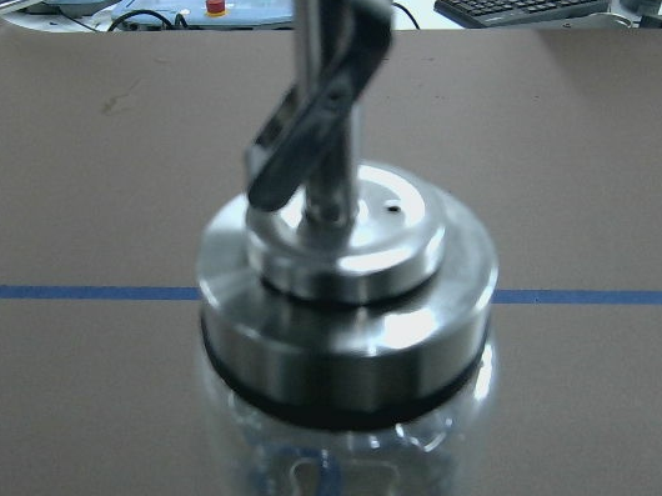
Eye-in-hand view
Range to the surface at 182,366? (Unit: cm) 28.4
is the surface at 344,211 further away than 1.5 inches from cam yep
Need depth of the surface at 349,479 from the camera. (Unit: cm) 9.9
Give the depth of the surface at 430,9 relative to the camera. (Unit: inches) 37.7
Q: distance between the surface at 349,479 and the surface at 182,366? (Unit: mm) 201
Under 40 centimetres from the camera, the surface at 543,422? yep
